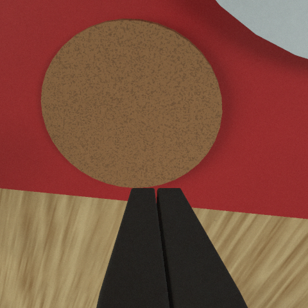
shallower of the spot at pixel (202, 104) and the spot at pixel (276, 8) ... spot at pixel (276, 8)
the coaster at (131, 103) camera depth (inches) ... 8.6
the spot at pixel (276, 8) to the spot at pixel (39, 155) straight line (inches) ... 6.2
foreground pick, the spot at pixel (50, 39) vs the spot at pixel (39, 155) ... spot at pixel (50, 39)
